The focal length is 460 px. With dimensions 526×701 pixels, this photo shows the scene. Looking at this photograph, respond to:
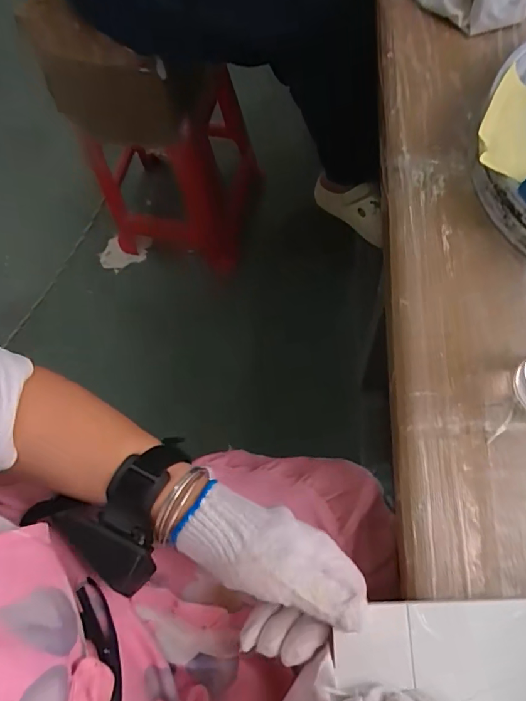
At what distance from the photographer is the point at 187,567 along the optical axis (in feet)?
1.261

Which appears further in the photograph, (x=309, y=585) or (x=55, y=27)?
(x=55, y=27)

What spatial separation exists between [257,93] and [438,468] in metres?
0.814

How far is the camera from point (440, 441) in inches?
13.40

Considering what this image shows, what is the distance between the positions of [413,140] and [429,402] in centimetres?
25.1

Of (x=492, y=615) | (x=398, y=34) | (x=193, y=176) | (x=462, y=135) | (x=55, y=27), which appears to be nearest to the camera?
(x=492, y=615)

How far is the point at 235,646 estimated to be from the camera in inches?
14.66

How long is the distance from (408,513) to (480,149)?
299 millimetres

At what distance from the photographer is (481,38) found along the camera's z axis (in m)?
0.482

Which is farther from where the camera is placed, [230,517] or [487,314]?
[487,314]

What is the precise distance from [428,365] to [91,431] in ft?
0.855

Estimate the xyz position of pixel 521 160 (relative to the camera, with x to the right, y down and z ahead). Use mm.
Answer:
(223, -162, 387)

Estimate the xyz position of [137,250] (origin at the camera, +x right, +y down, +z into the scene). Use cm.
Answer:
(-35.7, -28.5, 139.5)

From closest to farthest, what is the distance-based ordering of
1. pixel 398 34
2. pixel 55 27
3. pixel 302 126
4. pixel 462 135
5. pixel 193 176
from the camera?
pixel 462 135, pixel 398 34, pixel 55 27, pixel 302 126, pixel 193 176

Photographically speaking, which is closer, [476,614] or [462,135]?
[476,614]

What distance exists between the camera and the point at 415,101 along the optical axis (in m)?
0.449

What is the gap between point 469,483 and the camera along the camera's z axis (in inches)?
12.89

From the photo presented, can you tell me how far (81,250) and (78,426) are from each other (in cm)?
131.5

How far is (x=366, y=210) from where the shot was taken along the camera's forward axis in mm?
978

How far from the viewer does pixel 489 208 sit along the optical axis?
0.403 m

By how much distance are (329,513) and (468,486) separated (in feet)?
0.405

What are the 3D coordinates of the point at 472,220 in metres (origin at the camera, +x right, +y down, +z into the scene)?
(0.190, -0.117, 0.408)

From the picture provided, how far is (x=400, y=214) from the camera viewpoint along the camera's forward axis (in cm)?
41.3
